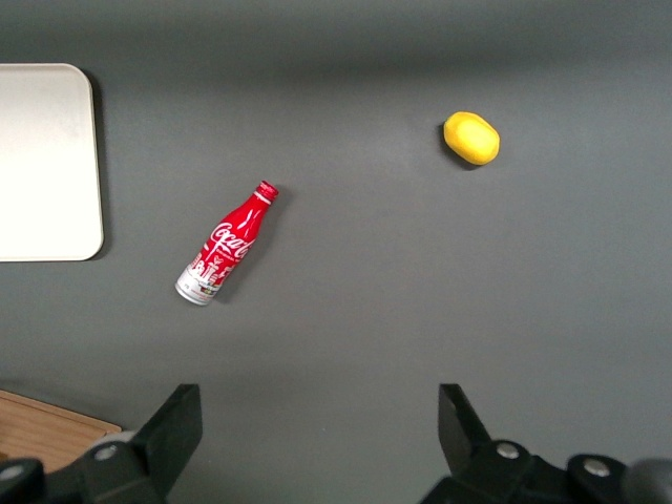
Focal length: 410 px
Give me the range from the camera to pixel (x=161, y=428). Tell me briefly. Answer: About 11.1cm from the camera.
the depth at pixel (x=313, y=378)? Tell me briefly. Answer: Roughly 60.0cm.
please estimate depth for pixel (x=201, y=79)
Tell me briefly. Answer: About 55.5cm.
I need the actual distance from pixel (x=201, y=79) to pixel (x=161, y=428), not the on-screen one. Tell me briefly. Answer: ~54.8cm
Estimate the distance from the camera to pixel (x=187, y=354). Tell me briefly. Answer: Close to 59.5cm.
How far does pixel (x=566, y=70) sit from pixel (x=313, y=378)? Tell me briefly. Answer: ~56.8cm
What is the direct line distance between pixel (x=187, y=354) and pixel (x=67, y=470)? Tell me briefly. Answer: approx 52.9cm
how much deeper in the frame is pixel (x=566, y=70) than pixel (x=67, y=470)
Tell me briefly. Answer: Just about 46.1cm.
